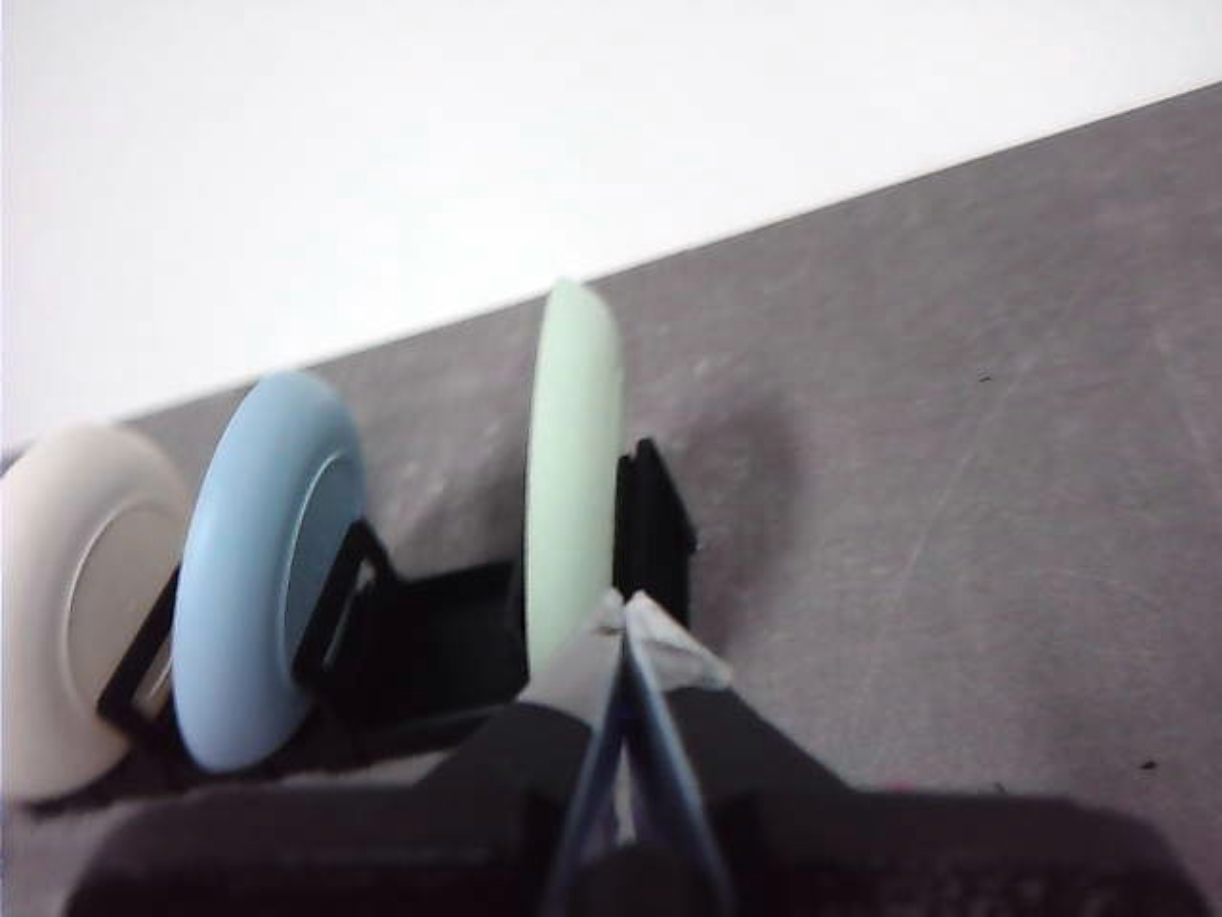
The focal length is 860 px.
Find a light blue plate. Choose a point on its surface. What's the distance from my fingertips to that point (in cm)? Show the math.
Where the fingertips would meet: at (625, 621), depth ≈ 13.4 cm
Light blue plate: at (281, 495), depth ≈ 37.3 cm
Ahead = object depth - fingertip depth = 37.3 - 13.4 = 23.9 cm
Right of the fingertips ≈ -14.9 cm
Down from the fingertips ≈ -0.9 cm
Straight-line distance = √(ahead² + right² + down²) = √(23.9² + (-14.9)² + (-0.9)²) = 28.2 cm
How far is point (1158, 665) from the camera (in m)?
0.34
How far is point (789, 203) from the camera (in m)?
0.74
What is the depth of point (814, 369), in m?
0.57
